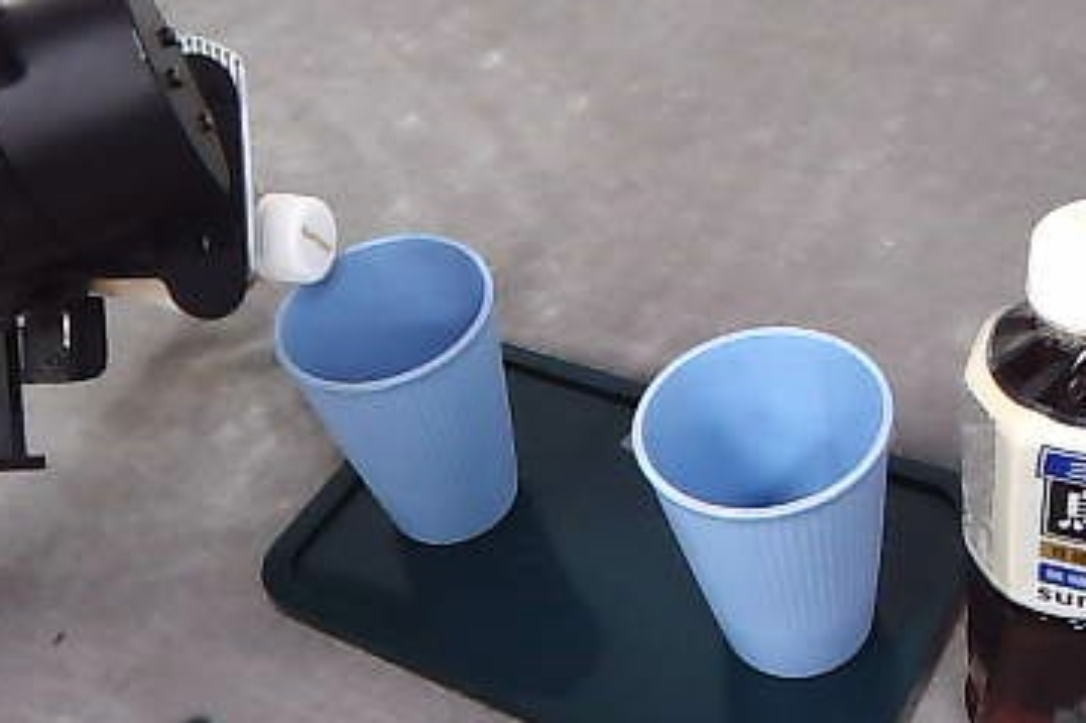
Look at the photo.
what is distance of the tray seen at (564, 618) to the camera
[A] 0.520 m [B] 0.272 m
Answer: A
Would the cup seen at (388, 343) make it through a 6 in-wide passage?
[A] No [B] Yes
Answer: B
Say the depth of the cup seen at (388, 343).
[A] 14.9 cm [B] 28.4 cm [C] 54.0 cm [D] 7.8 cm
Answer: C
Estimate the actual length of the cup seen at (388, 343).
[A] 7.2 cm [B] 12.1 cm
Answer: B
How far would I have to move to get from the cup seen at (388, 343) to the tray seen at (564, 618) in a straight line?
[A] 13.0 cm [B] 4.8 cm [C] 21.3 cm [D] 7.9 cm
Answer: A
